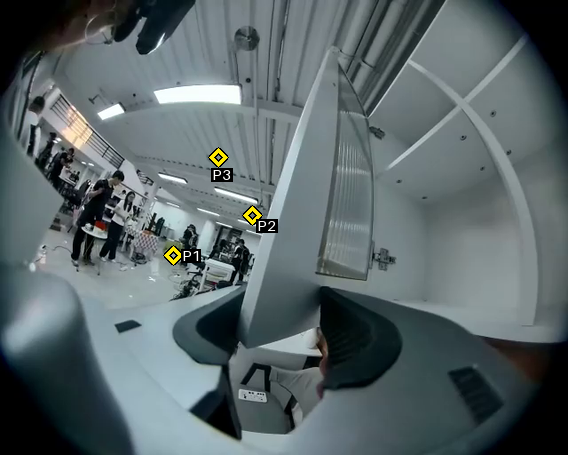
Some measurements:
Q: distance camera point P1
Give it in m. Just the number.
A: 3.98
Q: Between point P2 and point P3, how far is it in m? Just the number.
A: 2.32
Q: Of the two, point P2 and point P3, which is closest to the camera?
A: point P3
